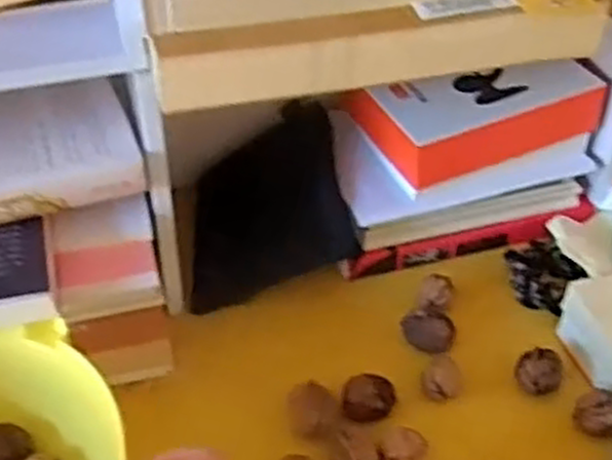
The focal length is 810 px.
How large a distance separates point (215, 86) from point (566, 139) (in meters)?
0.34

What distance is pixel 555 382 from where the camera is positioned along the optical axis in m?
0.56

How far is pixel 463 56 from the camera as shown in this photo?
0.51 metres

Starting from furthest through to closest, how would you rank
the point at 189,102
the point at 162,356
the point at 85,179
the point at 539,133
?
the point at 539,133, the point at 162,356, the point at 85,179, the point at 189,102

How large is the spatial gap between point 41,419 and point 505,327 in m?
0.34

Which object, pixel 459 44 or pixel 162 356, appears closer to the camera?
pixel 459 44

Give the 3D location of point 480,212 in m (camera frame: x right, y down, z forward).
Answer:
(0.146, -0.015, 0.676)

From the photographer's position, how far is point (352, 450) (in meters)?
0.51

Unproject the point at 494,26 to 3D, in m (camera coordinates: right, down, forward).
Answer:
(0.117, -0.127, 0.502)

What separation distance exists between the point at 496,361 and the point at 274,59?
0.956ft

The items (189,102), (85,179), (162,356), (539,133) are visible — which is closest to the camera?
(189,102)

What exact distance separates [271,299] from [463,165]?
185 mm

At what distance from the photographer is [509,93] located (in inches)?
24.73

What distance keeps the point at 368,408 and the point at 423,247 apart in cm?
17.4

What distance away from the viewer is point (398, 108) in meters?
0.63

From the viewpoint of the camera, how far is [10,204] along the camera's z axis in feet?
1.66

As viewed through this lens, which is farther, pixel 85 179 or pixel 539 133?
pixel 539 133

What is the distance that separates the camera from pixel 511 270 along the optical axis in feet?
2.10

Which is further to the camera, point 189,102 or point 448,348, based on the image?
point 448,348

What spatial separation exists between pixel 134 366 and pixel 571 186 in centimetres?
38.5

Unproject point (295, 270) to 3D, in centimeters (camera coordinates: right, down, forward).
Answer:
(-0.9, 3.3, 65.3)

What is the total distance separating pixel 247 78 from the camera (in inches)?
18.10

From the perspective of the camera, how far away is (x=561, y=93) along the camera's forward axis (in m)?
0.63
